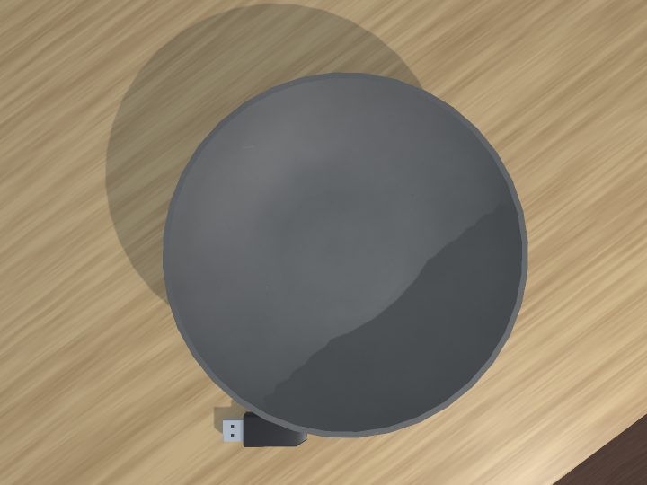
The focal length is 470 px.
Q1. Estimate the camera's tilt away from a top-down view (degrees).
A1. Roughly 1°.

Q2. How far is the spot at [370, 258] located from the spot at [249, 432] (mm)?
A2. Roughly 120 mm.

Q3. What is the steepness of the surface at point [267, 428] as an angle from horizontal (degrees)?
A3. Roughly 0°.

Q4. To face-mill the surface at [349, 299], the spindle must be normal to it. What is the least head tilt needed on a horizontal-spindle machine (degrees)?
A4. Roughly 90°.

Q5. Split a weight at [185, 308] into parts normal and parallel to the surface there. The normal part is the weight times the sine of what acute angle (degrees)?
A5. Roughly 23°.

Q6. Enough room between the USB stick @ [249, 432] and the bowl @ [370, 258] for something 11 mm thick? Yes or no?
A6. Yes.

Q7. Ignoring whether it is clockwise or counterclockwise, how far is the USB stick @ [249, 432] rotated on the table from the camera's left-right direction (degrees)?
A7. Roughly 1°.

